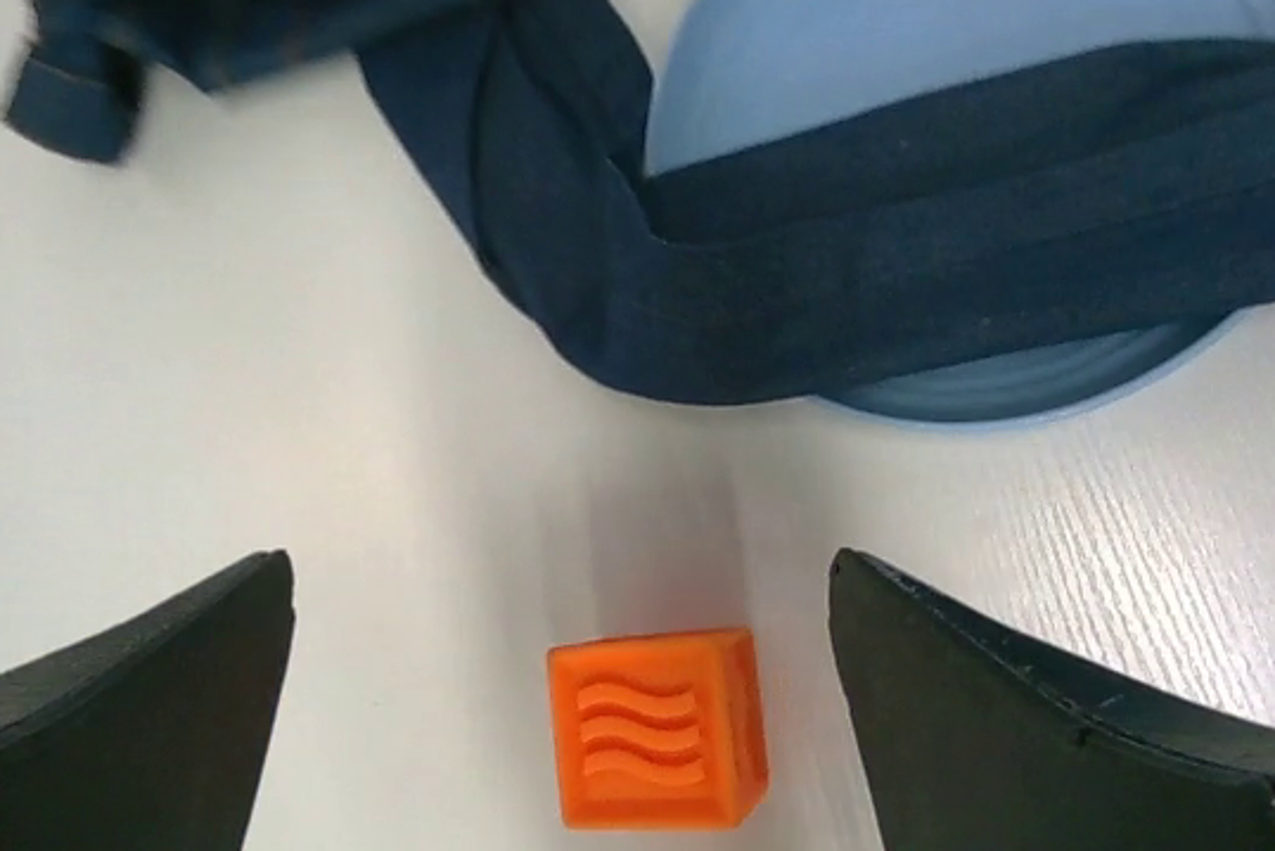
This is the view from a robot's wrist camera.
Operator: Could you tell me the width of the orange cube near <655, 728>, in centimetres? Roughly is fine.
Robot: 7
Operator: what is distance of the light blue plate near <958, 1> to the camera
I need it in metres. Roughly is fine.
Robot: 0.30
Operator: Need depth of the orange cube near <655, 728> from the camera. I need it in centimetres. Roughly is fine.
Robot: 27
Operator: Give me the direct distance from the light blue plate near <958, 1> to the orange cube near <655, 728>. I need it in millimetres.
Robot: 253
